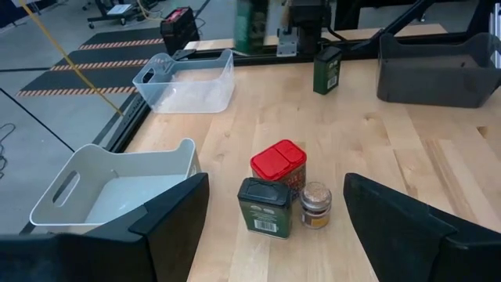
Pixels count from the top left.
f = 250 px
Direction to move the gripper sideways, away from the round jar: left.
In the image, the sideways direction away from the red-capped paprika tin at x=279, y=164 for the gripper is left.
